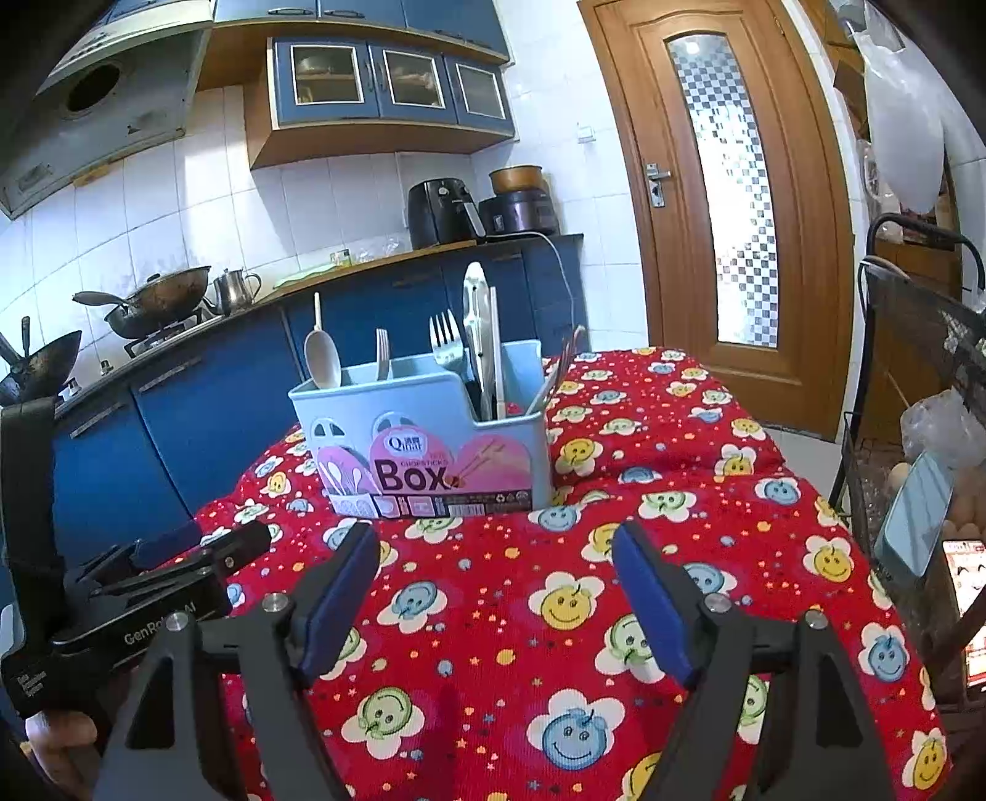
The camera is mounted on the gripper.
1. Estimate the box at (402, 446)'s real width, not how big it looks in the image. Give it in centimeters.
around 12.7 cm
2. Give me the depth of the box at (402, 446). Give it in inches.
around 9.9 in
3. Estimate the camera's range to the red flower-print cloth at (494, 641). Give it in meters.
around 0.168 m
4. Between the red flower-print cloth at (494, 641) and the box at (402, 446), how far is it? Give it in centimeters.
around 14.1 cm
